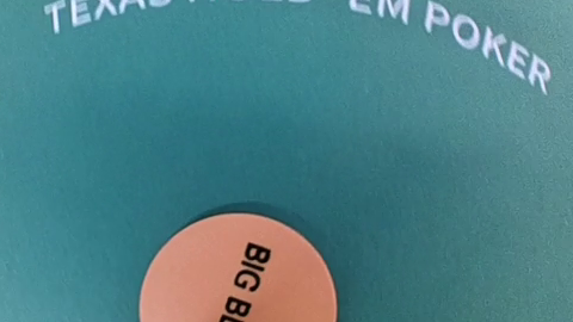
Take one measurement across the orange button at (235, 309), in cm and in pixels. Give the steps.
Real span ≈ 4.8 cm
Edge pixels: (140, 309), (336, 309)
Span in pixels = 336 - 140 = 196 px
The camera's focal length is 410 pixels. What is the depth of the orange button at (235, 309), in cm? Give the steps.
Distance from the camera = focal length × real span / span in pixels = 410 × 4.8 / 196 = 10.0 cm
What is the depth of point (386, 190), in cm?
10.0
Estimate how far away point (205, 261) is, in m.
0.096
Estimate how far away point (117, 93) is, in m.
0.110
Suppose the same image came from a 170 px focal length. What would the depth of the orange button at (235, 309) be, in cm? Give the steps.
Distance from the camera = focal length × real span / span in pixels = 170 × 4.8 / 196 = 4.2 cm
